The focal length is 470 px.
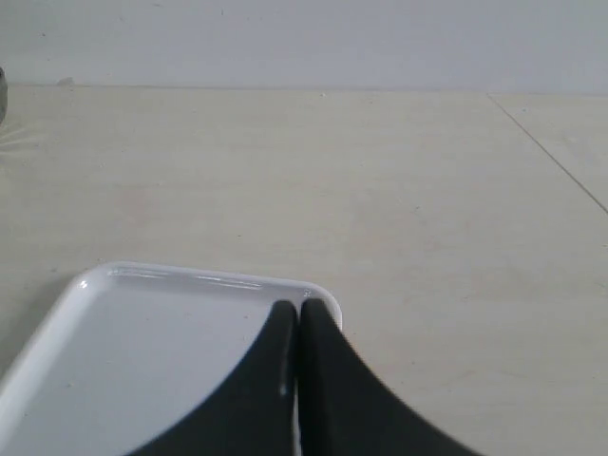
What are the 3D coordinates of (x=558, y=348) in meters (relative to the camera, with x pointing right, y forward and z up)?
(0.178, 0.329, -0.097)

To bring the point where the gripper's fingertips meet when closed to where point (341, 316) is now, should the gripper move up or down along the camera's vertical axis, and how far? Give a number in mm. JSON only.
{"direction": "down", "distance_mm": 47}

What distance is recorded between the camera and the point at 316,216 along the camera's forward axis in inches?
17.08

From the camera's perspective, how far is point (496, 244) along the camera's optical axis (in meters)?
0.415

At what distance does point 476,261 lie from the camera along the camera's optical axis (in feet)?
1.299

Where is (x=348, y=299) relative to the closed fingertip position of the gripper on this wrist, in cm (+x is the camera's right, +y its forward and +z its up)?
(3.6, 23.4, -3.7)

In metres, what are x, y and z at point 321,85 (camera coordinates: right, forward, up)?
(0.029, 0.661, 0.172)

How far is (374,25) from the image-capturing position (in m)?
0.614

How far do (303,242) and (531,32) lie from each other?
0.468 m

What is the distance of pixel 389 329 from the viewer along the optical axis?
33.4 centimetres

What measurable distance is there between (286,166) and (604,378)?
0.327 m

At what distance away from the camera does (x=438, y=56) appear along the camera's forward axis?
25.49 inches

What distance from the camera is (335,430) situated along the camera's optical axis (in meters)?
0.065

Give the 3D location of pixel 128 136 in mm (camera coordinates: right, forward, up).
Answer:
(-195, 532, 81)

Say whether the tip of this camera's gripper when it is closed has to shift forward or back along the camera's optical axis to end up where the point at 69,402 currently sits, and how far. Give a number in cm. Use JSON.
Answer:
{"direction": "forward", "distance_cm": 15.7}

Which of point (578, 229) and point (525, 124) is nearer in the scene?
point (578, 229)

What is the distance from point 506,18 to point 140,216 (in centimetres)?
52.7

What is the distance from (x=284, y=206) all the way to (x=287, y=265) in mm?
80

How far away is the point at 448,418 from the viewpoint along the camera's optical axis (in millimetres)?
283

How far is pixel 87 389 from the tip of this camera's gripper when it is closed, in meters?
0.222

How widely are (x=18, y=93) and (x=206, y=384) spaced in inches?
19.90

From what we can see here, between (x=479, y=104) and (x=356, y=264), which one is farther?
(x=479, y=104)

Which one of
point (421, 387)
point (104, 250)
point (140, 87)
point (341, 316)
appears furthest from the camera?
point (140, 87)

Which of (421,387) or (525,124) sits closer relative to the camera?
(421,387)

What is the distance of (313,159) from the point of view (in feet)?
1.693

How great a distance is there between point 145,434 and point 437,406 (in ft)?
0.564

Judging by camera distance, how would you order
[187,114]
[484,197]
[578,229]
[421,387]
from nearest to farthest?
[421,387], [578,229], [484,197], [187,114]
